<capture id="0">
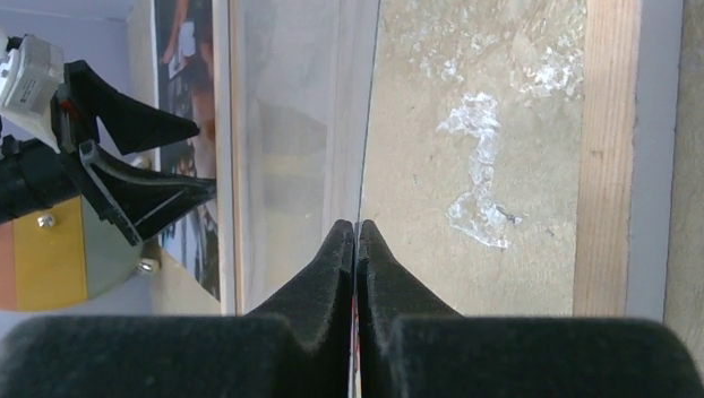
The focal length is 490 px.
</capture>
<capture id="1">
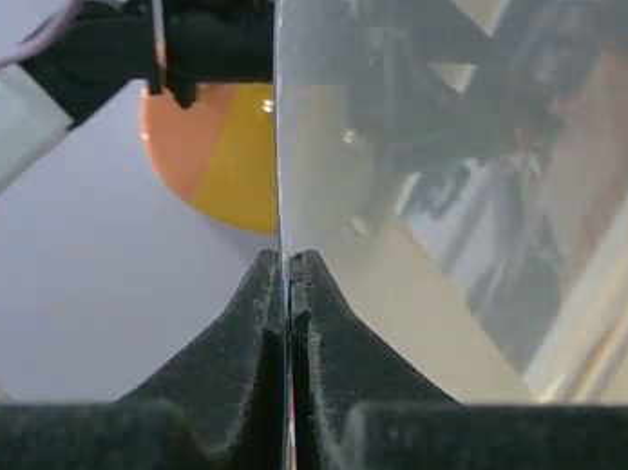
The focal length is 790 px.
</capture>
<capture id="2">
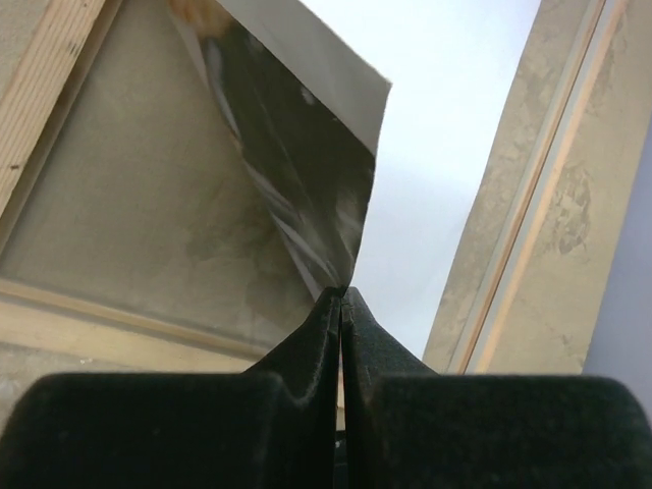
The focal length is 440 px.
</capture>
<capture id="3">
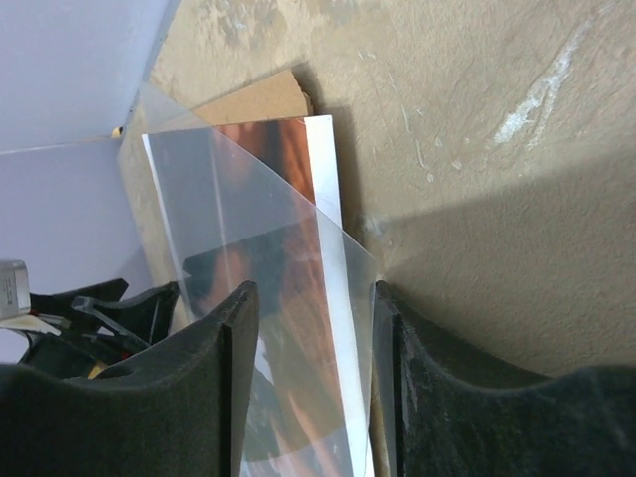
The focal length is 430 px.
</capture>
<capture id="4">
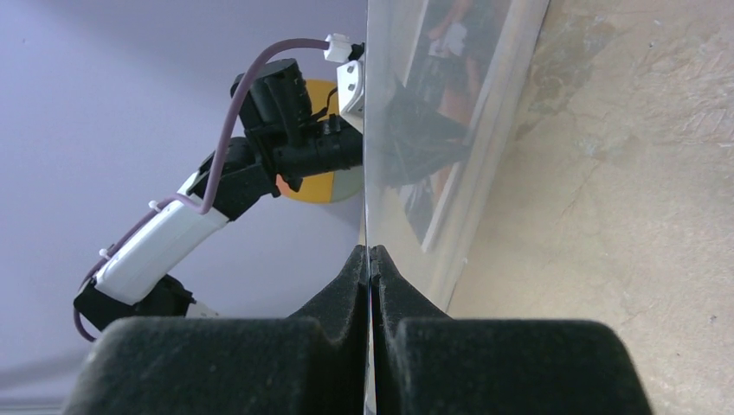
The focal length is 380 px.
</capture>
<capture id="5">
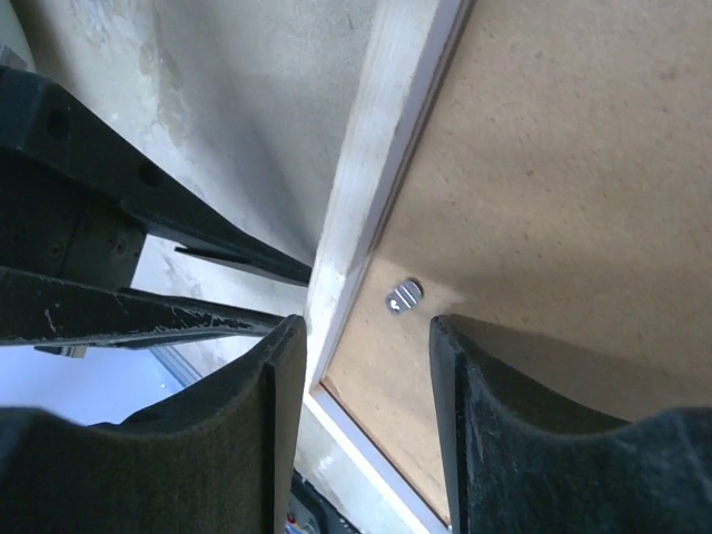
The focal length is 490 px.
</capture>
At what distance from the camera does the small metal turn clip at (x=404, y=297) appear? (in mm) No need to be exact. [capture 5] Roughly 163 millimeters from the viewpoint.
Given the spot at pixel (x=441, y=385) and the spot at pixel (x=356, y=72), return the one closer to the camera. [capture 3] The spot at pixel (x=441, y=385).
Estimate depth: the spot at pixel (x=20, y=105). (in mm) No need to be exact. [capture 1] About 446 millimeters.
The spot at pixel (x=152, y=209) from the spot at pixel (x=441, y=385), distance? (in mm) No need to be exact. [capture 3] About 453 millimeters.
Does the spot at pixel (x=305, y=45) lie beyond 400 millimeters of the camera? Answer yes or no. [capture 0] no
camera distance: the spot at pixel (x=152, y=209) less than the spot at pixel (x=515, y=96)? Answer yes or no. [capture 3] no
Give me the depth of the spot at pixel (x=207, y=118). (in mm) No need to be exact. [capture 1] It's about 703 millimeters away.
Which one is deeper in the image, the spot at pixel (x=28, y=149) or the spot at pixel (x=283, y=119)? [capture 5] It would be the spot at pixel (x=283, y=119).
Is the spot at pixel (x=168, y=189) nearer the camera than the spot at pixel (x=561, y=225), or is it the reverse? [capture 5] That would be the spot at pixel (x=561, y=225).
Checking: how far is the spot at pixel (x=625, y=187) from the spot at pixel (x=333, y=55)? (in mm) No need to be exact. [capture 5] Around 93 millimeters, point to point.
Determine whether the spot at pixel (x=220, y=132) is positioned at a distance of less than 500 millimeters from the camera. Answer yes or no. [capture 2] yes
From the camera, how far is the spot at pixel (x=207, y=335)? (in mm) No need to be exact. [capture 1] Estimated at 100 millimeters.
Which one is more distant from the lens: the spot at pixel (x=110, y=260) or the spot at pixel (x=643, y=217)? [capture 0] Probably the spot at pixel (x=110, y=260).
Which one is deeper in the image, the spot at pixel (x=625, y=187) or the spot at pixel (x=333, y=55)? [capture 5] The spot at pixel (x=333, y=55) is the farther one.
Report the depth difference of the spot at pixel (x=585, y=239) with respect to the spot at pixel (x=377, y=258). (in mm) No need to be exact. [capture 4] Roughly 141 millimeters.
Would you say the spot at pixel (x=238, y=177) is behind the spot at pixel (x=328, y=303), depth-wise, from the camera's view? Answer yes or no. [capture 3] yes
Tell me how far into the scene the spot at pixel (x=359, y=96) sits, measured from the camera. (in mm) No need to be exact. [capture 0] It's roughly 256 millimeters from the lens.
